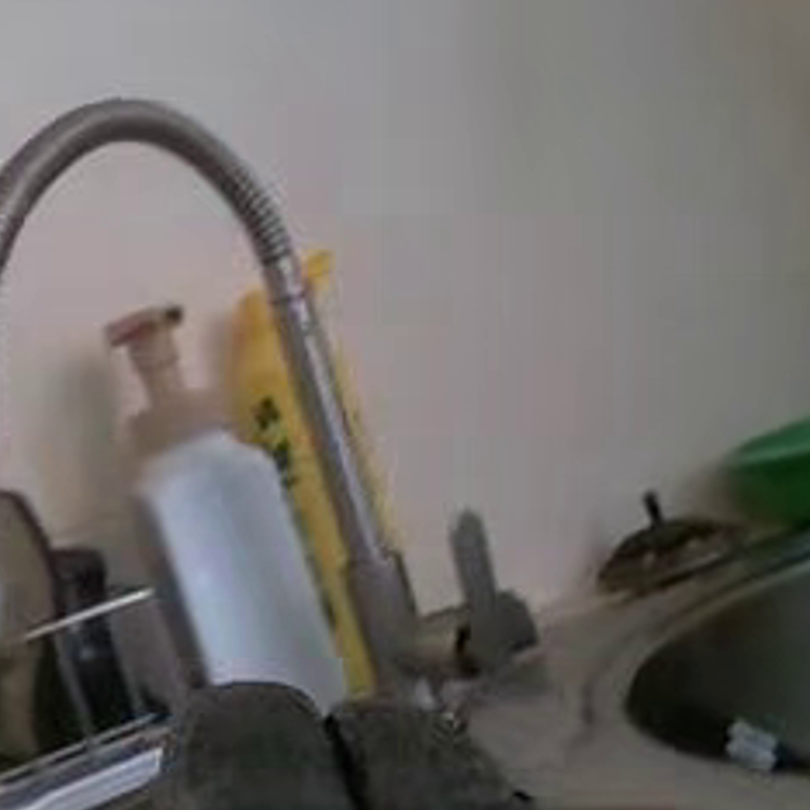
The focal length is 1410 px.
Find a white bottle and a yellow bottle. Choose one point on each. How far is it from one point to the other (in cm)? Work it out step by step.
White bottle: pixel (226, 552), depth ≈ 55.3 cm
Yellow bottle: pixel (320, 534), depth ≈ 58.6 cm
Difference across the image ≈ 3.9 cm
Depth difference = 58.6 - 55.3 = 3.3 cm
Total distance = sqrt(difference across the image^2 + depth difference^2) = sqrt(3.9^2 + 3.3^2) = 5.1 cm
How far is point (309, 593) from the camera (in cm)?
56.1
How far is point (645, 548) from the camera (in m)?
0.68
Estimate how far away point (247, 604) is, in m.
0.56
